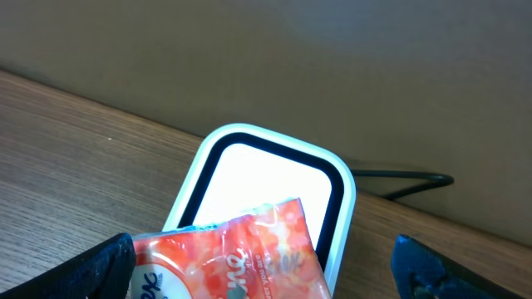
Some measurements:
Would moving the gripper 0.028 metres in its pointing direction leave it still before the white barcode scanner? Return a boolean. true
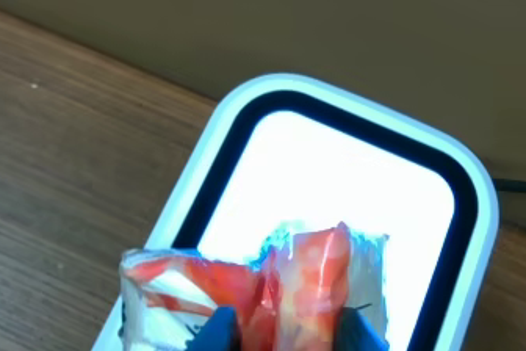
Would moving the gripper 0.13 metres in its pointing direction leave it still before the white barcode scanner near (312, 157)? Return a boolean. false
